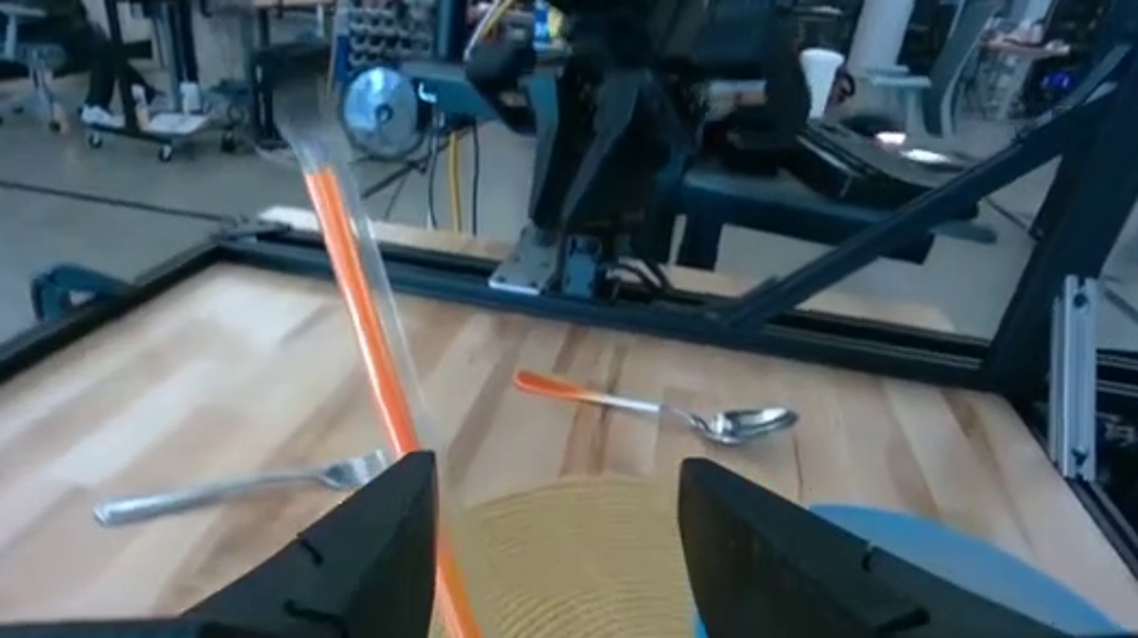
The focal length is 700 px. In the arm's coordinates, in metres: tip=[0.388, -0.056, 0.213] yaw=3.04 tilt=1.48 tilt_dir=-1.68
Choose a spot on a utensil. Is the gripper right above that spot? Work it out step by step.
Utensil: at (159, 504)
Where the gripper would land: below the image
Gap right in the image: about -0.180 m
Gap up in the image: about 0.227 m
Image right, in the arm's axes = (cos(yaw), sin(yaw)) = (cos(3.04), sin(3.04)) = (-0.995, 0.101)
Image up, in the arm's axes = (-sin(yaw), cos(yaw)) = (-0.101, -0.995)
Move = gap right * image right + gap up * image up = -0.180 * (-0.995, 0.101) + 0.227 * (-0.101, -0.995) = (0.156, -0.244) m
New position = tip + move = (0.388, -0.056) + (0.156, -0.244) = (0.544, -0.300) m
Length of the move = sqrt(0.156^2 + (-0.244)^2) = 0.290 m
Lined up (within 0.02 m)? 0.290 >= 0.02, so no
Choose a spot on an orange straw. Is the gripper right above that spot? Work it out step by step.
Orange straw: at (327, 195)
Where the gripper would land: below the image
Gap right in the image: about -0.053 m
Gap up in the image: about 0.064 m
Image right, in the arm's axes = (cos(yaw), sin(yaw)) = (cos(3.04), sin(3.04)) = (-0.995, 0.101)
Image up, in the arm's axes = (-sin(yaw), cos(yaw)) = (-0.101, -0.995)
Move = gap right * image right + gap up * image up = -0.053 * (-0.995, 0.101) + 0.064 * (-0.101, -0.995) = (0.046, -0.069) m
New position = tip + move = (0.388, -0.056) + (0.046, -0.069) = (0.434, -0.125) m
Length of the move = sqrt(0.046^2 + (-0.069)^2) = 0.083 m
Lined up (within 0.02 m)? 0.083 >= 0.02, so no
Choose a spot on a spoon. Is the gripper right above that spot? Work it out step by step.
Spoon: at (730, 429)
Where the gripper would land: below the image
Gap right in the image: about 0.166 m
Gap up in the image: about 0.325 m
Image right, in the arm's axes = (cos(yaw), sin(yaw)) = (cos(3.04), sin(3.04)) = (-0.995, 0.101)
Image up, in the arm's axes = (-sin(yaw), cos(yaw)) = (-0.101, -0.995)
Move = gap right * image right + gap up * image up = 0.166 * (-0.995, 0.101) + 0.325 * (-0.101, -0.995) = (-0.198, -0.307) m
New position = tip + move = (0.388, -0.056) + (-0.198, -0.307) = (0.190, -0.363) m
Length of the move = sqrt((-0.198)^2 + (-0.307)^2) = 0.365 m
Lined up (within 0.02 m)? 0.365 >= 0.02, so no
